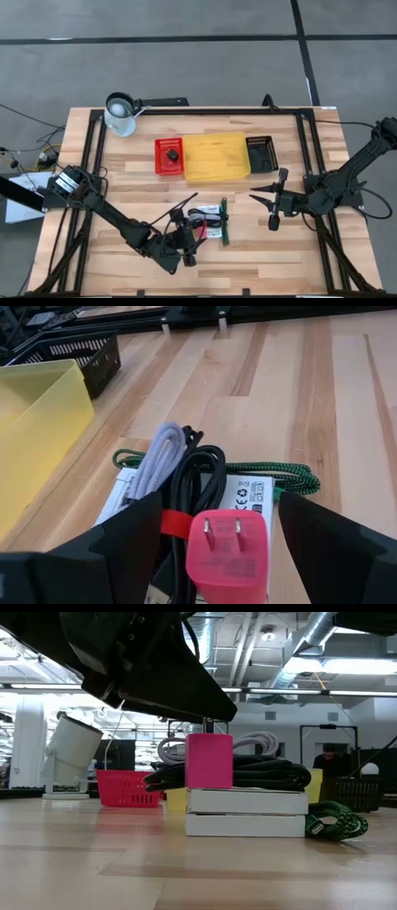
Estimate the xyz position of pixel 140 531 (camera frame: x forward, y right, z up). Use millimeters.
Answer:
(78, -17, -22)

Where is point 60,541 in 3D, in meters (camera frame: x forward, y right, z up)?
(0.219, -0.114, -0.072)

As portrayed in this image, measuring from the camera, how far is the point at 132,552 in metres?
0.072

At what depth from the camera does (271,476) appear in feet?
0.660

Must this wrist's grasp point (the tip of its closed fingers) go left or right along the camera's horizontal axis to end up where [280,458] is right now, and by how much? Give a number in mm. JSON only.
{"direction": "right", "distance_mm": 62}

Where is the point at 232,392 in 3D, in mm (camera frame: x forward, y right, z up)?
(325, 42, 76)

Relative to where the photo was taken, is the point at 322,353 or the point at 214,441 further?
the point at 322,353

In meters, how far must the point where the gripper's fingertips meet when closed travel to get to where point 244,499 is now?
0.068

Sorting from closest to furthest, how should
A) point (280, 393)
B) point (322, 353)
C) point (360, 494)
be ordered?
point (360, 494)
point (280, 393)
point (322, 353)

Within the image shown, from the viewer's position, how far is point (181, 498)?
151mm

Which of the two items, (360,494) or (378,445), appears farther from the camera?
(378,445)

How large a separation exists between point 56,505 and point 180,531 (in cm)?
16.8

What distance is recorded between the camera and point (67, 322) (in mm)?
632

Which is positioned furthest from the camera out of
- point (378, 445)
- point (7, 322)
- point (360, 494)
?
point (7, 322)

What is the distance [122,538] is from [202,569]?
5.2cm

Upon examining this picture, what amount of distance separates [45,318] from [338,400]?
4735 mm

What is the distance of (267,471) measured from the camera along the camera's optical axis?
0.675ft

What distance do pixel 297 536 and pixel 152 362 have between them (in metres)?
0.396

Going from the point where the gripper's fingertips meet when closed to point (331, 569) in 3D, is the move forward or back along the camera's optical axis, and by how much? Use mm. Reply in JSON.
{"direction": "back", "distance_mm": 38}

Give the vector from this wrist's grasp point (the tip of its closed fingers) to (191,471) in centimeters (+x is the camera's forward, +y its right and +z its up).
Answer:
(5.5, -1.4, 1.0)

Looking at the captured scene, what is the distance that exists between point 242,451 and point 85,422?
20.2cm

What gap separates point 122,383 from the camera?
399 mm

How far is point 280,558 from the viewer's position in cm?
17.6

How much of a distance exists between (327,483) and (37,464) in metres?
0.267

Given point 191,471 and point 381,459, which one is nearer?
point 191,471

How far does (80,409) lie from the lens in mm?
321

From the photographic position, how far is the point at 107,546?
6.3cm
